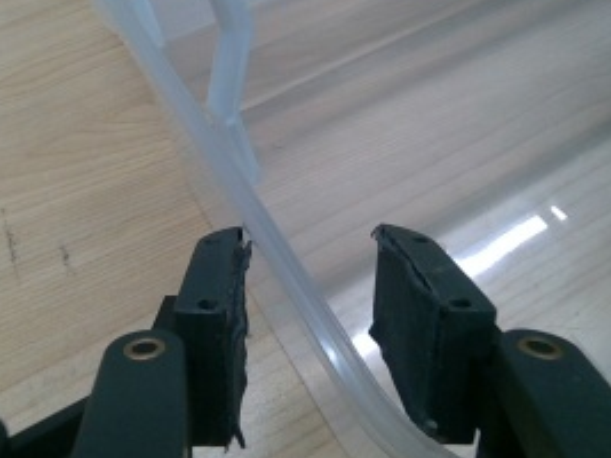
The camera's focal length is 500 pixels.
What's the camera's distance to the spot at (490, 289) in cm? approx. 19.9 cm
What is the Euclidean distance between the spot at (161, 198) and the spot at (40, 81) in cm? approx. 10.5 cm
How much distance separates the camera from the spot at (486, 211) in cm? approx. 21.6 cm
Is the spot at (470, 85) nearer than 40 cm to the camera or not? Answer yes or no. yes
